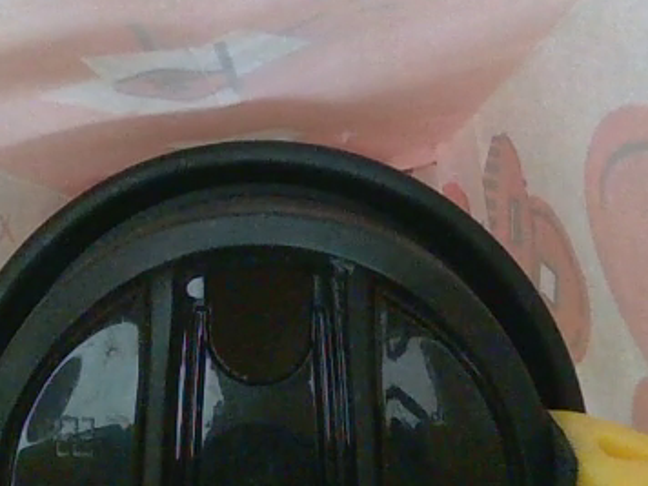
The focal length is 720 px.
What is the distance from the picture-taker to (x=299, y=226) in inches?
3.37

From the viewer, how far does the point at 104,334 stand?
3.24 inches

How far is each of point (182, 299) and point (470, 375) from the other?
35mm

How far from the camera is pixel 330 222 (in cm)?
8.6

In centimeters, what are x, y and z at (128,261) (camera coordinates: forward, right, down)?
(8.3, -2.3, 0.2)

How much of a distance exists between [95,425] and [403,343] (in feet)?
0.121

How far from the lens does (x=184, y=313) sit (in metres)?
0.085

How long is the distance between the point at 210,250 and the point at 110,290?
13 millimetres

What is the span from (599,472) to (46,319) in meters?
0.062

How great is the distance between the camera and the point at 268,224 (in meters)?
0.085

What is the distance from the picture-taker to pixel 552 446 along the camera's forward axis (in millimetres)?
90

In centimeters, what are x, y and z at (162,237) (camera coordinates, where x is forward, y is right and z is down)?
(8.4, -1.9, -0.1)

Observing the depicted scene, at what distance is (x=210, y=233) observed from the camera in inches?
3.31

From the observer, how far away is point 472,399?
0.287 ft

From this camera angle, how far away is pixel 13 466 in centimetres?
8.1

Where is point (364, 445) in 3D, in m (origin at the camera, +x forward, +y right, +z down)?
(0.068, 0.004, 0.019)

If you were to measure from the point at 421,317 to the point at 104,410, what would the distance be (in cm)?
3.8
